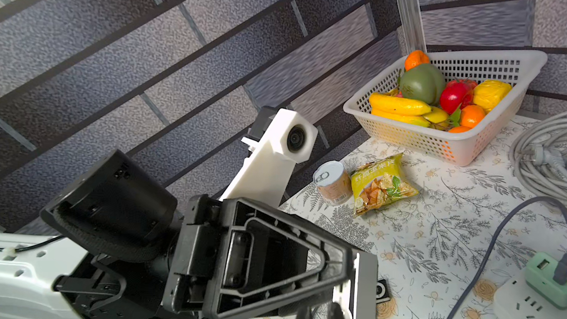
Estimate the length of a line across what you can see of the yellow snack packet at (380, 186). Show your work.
True size ≈ 9.5 cm
Edge pixels: (372, 162), (386, 204)
Apparent size = √((386 - 372)² + (204 - 162)²) = 44 px
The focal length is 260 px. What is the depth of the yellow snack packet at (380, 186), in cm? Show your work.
Depth = focal length × true size / apparent size = 260 × 9.5 / 44 = 56.1 cm
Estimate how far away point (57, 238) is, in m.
0.25
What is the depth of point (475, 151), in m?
0.47
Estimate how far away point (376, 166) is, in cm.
54.8
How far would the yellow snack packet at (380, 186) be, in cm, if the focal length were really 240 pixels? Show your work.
Depth = focal length × true size / apparent size = 240 × 9.5 / 44 = 51.8 cm
